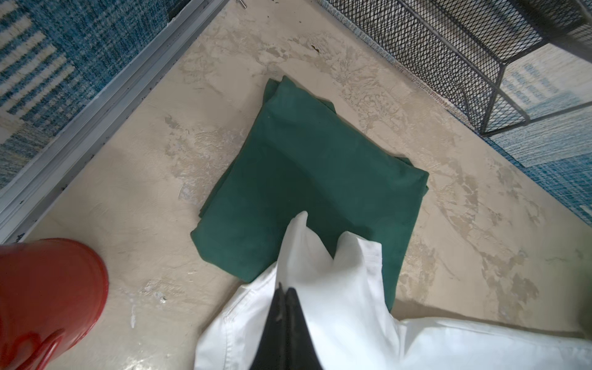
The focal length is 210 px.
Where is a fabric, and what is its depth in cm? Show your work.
Position in the image: (307, 163)
Edge pixels: (233, 162), (405, 251)
Size in the image = sqrt((405 - 233)**2 + (251 - 162)**2) = 194 px
Physical size ~ 23.6 cm
Distance from the camera = focal length * physical size / size in the image = 210 * 23.6 / 194 = 25.5 cm
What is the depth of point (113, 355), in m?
0.185
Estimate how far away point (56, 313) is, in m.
0.131
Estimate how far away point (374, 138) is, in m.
0.310
